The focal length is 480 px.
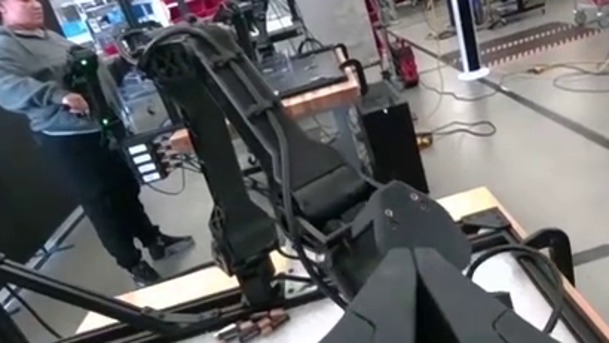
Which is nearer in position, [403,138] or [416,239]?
[416,239]

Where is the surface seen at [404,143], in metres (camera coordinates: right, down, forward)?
(0.542, -0.152, 2.543)

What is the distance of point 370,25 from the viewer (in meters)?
4.186

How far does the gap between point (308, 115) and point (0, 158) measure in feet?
8.518

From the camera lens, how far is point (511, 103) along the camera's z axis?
3668 millimetres

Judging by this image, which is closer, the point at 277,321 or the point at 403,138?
the point at 277,321

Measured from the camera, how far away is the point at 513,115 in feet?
11.267

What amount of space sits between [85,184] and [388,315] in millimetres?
2417

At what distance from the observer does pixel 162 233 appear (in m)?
3.048

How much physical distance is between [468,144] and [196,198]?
198.7 cm

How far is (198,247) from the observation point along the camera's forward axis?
2936 millimetres

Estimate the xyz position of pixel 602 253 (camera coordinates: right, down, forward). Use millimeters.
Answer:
(1208, 329, 1794)

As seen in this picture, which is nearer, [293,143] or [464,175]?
[293,143]

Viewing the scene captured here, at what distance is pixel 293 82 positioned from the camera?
2.251m

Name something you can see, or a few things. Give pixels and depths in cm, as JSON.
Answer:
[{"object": "person", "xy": [33, 77], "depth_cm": 210.1}]

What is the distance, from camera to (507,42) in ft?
17.109

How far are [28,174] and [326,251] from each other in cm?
396.2

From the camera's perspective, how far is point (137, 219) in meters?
2.546
